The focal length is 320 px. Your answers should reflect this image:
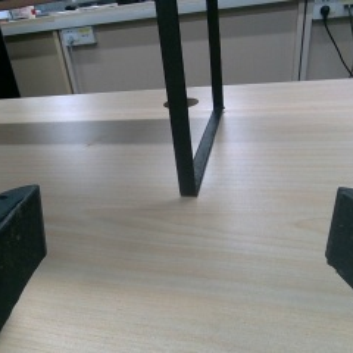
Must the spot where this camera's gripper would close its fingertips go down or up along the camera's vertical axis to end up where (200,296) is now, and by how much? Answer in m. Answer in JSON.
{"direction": "down", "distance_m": 0.061}

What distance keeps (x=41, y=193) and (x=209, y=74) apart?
1347mm

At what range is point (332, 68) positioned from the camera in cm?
144.5

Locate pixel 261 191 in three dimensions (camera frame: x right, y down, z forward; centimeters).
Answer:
(7.1, 1.3, 27.7)

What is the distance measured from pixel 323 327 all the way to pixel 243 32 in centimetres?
144.4

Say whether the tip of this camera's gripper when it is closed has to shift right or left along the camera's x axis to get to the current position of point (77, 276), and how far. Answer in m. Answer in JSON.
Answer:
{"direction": "left", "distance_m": 0.066}

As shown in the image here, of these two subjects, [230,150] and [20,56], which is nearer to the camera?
[230,150]

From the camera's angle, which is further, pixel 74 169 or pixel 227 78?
pixel 227 78

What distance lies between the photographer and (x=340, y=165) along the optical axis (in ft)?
1.003

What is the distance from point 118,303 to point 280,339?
0.292 feet

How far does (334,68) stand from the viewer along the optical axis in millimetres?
1444

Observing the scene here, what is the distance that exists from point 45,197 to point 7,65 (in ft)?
4.237

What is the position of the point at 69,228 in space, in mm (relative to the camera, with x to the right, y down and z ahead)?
(-86, 42, 251)

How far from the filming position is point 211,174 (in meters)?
0.310

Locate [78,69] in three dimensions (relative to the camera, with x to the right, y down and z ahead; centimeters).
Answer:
(-51.3, -55.8, 163.7)

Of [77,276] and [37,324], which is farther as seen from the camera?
[77,276]

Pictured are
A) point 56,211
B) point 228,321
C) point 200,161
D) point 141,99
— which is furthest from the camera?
point 141,99

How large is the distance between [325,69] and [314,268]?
1.475 meters

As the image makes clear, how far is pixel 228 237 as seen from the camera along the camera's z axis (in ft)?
0.753

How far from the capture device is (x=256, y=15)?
1.369 m

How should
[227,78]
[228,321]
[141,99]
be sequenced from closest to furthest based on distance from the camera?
[228,321]
[141,99]
[227,78]

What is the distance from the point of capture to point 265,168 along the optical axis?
311 millimetres

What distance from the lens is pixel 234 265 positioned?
0.206 meters

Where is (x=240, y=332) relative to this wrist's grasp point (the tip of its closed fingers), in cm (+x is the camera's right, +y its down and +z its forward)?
(3.2, 7.2, 5.3)

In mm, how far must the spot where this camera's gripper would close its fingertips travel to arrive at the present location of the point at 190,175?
164

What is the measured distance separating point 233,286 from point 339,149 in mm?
213

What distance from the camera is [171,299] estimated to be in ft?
0.611
